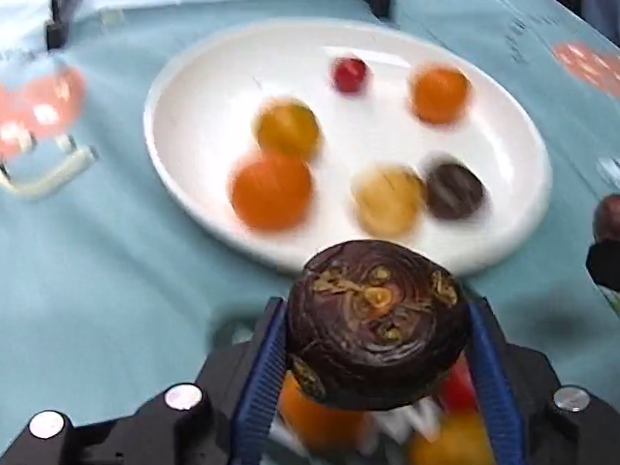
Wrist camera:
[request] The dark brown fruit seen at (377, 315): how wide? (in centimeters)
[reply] The dark brown fruit seen at (377, 315): about 4.3 cm.
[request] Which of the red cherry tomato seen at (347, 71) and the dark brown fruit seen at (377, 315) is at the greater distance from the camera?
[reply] It would be the red cherry tomato.
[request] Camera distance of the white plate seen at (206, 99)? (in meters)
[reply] Close to 0.308 m.
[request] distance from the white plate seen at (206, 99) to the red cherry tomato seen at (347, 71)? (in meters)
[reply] They're about 0.105 m apart.
